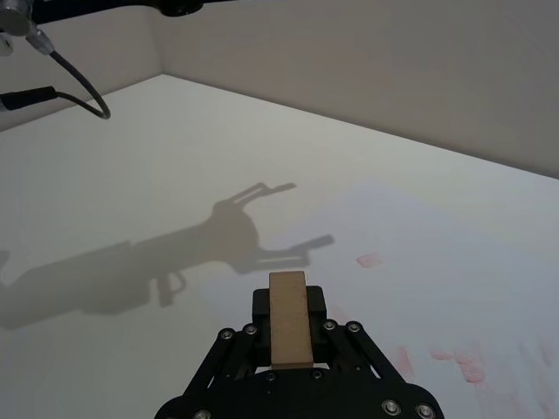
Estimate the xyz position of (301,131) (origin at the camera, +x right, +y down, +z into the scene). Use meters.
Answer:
(0.031, -0.103, 0.450)

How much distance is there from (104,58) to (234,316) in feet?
1.881

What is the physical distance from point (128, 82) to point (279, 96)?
0.328 metres

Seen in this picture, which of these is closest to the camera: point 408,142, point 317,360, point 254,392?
point 254,392

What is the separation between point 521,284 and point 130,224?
1.093ft

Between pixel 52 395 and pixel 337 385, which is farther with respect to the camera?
pixel 52 395

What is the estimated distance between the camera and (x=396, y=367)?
20.6cm

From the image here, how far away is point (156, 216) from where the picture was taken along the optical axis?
0.338 metres

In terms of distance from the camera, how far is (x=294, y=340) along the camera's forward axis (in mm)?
140

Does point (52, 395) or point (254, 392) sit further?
point (52, 395)

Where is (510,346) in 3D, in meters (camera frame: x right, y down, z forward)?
(0.145, 0.085, 0.212)

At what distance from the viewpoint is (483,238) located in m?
0.282

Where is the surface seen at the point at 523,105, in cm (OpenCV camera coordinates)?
(23.0, -9.8, 31.9)

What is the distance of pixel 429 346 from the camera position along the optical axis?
215 mm

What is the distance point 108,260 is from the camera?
0.973 ft

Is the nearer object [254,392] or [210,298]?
[254,392]

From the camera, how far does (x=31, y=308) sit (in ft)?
0.866

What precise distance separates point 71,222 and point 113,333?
15.8 centimetres

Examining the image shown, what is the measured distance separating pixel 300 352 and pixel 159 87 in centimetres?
62.0

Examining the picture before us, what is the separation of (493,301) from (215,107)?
0.450 m

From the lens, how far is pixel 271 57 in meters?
0.489

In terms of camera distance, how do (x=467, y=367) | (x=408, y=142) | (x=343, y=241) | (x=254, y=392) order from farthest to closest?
(x=408, y=142)
(x=343, y=241)
(x=467, y=367)
(x=254, y=392)

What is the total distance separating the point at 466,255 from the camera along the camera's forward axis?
26.9cm
